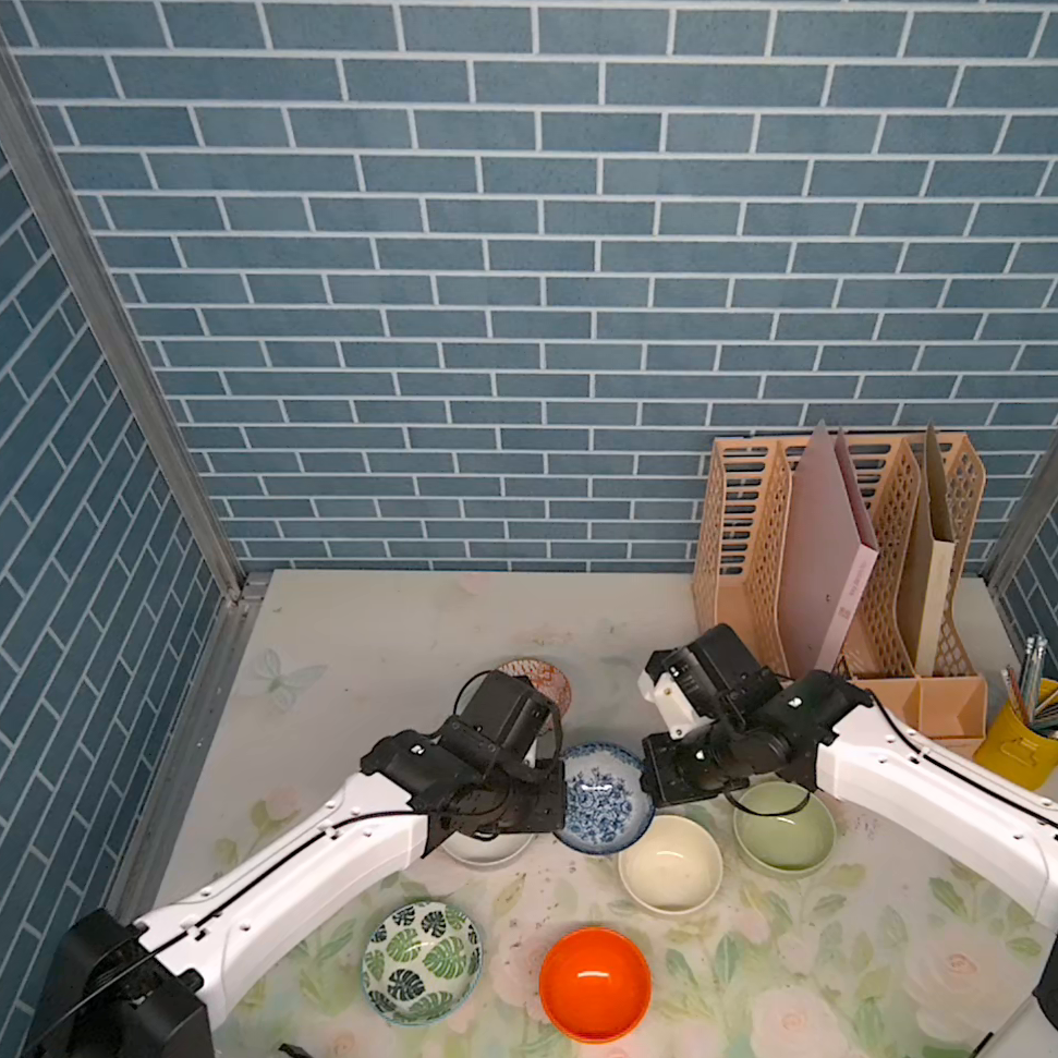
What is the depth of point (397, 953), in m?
0.855
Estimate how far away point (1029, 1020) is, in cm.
54.9
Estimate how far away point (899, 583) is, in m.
1.052
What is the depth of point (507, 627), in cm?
118.1
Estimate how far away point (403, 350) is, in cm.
97.9
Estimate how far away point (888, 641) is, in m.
1.084
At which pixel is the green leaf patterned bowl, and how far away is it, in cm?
(421, 959), 86.0 cm
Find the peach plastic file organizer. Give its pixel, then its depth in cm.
(742, 540), 114.6 cm
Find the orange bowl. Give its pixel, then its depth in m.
(595, 983), 0.835 m
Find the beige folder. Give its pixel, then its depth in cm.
(927, 578), 89.6 cm
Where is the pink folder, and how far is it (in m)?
(827, 535), 1.000 m
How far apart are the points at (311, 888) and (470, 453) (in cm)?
73.3
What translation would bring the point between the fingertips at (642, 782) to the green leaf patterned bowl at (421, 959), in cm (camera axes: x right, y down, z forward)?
-23.5, 19.3, 2.5
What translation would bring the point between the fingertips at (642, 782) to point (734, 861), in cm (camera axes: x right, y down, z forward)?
11.6, 11.0, 10.5
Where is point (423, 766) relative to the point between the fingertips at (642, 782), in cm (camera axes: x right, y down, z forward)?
-17.7, -5.4, -25.3
